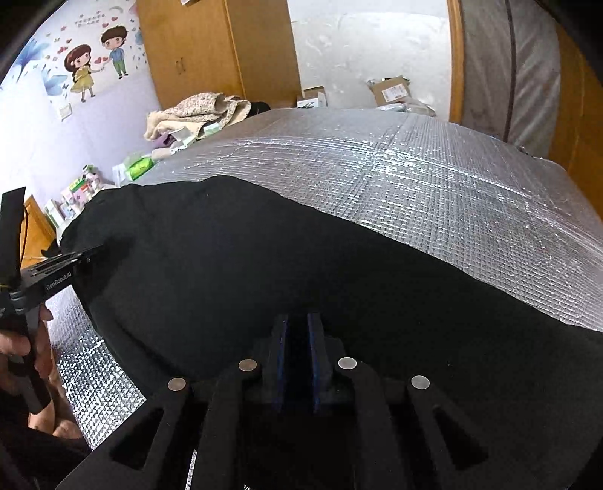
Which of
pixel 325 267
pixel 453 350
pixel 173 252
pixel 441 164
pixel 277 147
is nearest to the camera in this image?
pixel 453 350

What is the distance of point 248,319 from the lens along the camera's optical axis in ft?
0.418

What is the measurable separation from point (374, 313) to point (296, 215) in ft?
0.300

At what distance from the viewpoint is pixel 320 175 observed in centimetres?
24.2

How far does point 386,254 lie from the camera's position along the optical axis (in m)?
0.136

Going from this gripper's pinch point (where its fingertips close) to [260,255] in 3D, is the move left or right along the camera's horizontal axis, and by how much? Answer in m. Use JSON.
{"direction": "left", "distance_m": 0.028}

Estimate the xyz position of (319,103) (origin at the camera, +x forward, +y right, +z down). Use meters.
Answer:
(1.197, 0.118, -0.959)

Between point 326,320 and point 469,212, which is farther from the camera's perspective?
point 469,212

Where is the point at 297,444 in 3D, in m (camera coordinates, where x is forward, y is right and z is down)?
(0.076, -0.001, 0.078)

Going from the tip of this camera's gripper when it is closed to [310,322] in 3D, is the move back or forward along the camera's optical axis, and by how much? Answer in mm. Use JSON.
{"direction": "back", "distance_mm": 27}

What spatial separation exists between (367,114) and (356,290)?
468mm

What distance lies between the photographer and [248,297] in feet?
0.446

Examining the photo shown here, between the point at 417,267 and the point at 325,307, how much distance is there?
6.0 cm

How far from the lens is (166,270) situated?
0.528 ft

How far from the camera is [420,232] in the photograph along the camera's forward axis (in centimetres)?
16.6

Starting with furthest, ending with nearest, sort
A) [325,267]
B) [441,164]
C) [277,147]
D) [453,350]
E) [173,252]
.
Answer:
[277,147], [441,164], [173,252], [325,267], [453,350]

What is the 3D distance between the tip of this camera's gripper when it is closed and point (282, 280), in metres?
0.028

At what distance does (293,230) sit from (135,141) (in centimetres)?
165.7

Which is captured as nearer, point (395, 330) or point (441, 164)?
point (395, 330)

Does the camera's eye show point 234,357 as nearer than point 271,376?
No

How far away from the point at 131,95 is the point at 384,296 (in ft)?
5.923

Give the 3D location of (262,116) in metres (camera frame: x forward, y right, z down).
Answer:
(0.533, -0.100, -0.381)

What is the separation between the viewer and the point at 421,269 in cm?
12.5

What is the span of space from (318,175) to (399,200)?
0.093m

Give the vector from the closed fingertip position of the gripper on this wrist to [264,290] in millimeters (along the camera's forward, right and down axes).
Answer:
(8, -23, -18)

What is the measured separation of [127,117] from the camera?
994 millimetres

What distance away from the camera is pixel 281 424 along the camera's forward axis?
83 mm
